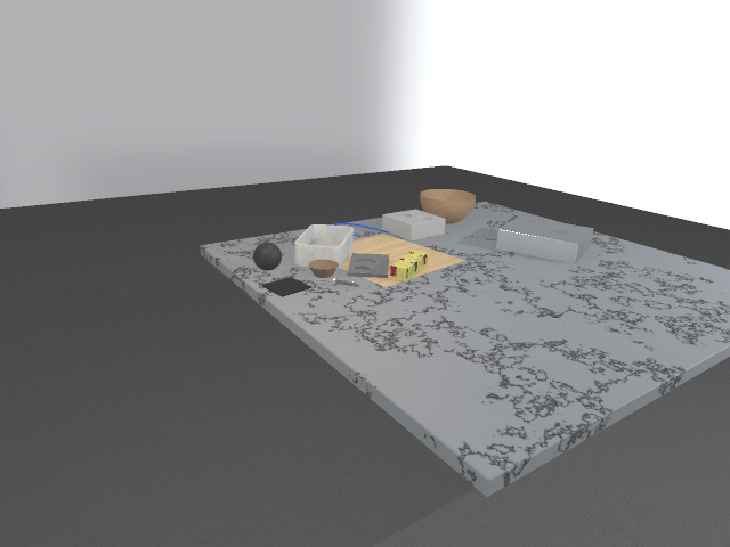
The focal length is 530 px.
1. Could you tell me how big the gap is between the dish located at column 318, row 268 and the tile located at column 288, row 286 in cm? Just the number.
4
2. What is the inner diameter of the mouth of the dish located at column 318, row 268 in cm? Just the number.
6
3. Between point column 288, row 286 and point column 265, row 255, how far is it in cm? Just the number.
11
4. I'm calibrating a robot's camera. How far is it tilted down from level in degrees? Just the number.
21
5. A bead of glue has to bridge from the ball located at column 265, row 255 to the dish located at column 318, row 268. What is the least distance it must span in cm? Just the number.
7
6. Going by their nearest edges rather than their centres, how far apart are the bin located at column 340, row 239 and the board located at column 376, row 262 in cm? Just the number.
1
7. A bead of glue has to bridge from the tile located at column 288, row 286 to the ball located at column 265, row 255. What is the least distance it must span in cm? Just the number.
5
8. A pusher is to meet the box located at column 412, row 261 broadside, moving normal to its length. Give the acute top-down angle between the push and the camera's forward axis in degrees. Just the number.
63
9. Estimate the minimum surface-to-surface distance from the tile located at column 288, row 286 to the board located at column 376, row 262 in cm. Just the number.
11
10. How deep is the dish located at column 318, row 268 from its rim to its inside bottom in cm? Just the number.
2
